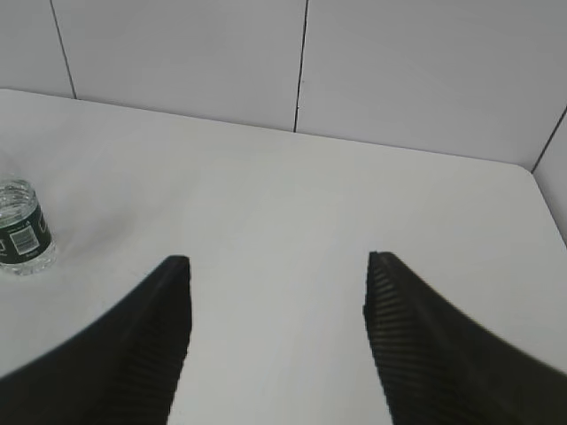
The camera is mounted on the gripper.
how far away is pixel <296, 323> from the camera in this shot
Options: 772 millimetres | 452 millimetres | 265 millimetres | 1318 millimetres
452 millimetres
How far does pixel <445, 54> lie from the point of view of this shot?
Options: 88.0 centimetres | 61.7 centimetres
61.7 centimetres
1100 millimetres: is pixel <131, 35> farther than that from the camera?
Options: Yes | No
No
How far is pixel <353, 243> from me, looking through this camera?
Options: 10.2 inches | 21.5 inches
21.5 inches
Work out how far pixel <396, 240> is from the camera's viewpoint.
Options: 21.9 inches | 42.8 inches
21.9 inches
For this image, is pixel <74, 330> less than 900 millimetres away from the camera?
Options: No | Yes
Yes
